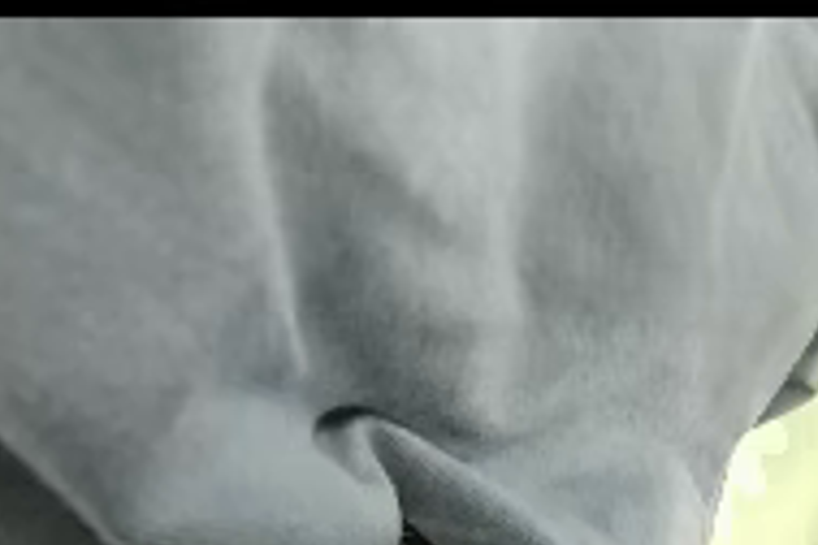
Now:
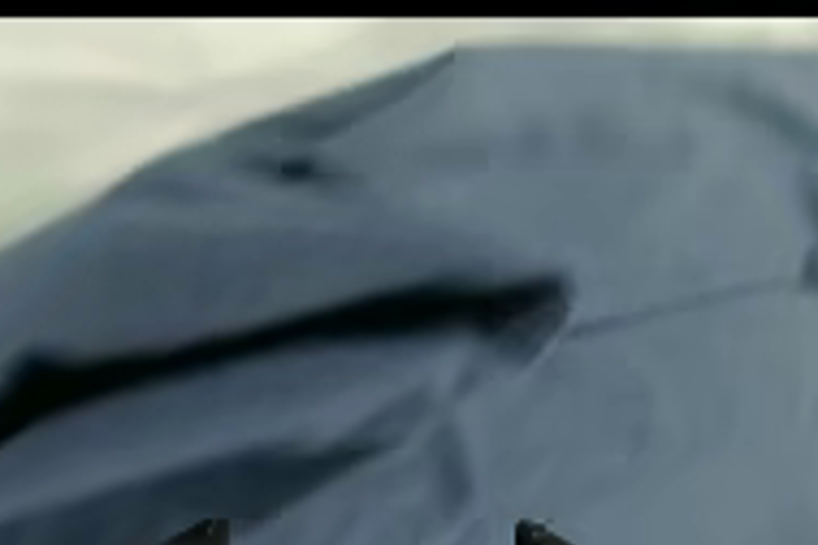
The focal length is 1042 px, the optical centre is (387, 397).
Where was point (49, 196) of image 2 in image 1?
out of view
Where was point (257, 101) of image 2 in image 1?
out of view
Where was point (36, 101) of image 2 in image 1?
out of view
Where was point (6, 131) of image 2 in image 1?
out of view
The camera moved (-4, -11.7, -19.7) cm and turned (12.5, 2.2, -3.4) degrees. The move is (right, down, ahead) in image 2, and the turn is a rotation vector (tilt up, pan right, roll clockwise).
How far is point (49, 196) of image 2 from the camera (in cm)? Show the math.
In image 1: out of view, so can't triangulate
Estimated depth: about 28.0 cm
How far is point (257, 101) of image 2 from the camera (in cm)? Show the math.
In image 1: out of view, so can't triangulate
Estimated depth: about 32.2 cm
